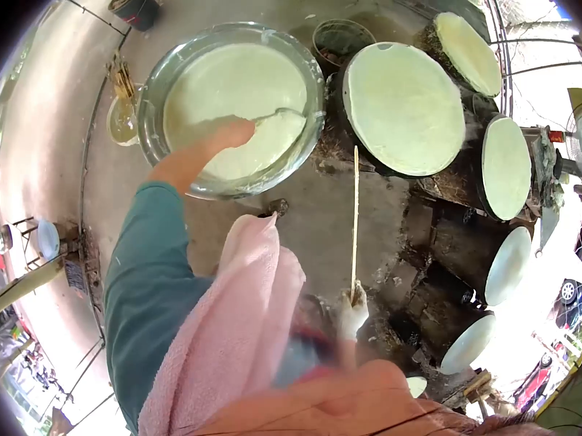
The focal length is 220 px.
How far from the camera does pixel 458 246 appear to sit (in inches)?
33.04

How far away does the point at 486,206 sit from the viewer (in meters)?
0.548

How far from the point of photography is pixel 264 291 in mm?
240

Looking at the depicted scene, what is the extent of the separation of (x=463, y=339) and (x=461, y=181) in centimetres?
70.4

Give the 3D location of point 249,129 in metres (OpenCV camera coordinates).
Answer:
(-0.103, -0.220, 0.517)

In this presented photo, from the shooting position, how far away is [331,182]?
1.276 m

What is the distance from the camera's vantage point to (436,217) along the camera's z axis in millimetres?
1017

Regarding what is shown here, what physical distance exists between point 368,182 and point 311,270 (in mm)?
663

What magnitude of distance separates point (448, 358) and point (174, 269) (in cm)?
114.7

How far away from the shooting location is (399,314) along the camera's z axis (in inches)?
43.94

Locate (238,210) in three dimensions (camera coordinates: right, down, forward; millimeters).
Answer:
(-304, -48, 1277)

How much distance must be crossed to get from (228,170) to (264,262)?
453 mm

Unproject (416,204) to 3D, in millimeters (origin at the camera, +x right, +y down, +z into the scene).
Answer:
(870, -104, 1385)

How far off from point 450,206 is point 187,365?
3.818 feet

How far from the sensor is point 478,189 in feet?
1.756

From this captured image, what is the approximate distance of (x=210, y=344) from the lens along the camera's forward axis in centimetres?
15.2

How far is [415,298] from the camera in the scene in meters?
1.047
